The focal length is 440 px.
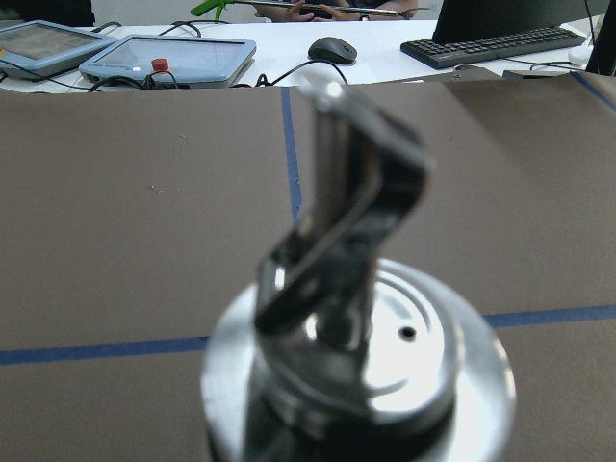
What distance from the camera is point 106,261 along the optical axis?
0.33 metres

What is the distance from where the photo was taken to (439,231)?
36.0cm

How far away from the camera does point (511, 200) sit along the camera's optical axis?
394 millimetres

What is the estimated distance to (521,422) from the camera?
0.779ft

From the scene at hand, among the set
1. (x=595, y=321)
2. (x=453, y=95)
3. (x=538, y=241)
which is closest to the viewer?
(x=595, y=321)

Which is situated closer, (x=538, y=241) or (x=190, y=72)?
(x=538, y=241)

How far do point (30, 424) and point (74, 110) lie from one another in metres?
0.41

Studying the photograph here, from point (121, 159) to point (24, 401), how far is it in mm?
260

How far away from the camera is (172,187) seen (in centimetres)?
40.6

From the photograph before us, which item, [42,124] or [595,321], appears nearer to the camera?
[595,321]

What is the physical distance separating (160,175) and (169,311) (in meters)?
0.17

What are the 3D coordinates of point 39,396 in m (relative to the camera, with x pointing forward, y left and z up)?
(0.246, 0.150, -0.093)

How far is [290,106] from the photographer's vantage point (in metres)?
0.54

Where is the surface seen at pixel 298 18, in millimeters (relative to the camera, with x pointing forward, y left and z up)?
(1373, 32, 651)

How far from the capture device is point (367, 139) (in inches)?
5.41

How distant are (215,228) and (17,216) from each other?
16.8 cm

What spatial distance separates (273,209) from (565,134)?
0.34m

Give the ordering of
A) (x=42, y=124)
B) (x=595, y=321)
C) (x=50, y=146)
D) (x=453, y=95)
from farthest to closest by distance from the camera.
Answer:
1. (x=453, y=95)
2. (x=42, y=124)
3. (x=50, y=146)
4. (x=595, y=321)

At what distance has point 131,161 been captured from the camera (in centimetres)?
44.0

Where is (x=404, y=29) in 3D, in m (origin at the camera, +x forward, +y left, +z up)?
(1.133, -0.243, 0.510)

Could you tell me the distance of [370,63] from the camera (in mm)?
937

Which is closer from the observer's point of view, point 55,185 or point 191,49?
point 55,185

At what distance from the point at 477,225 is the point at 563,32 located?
2.949 ft
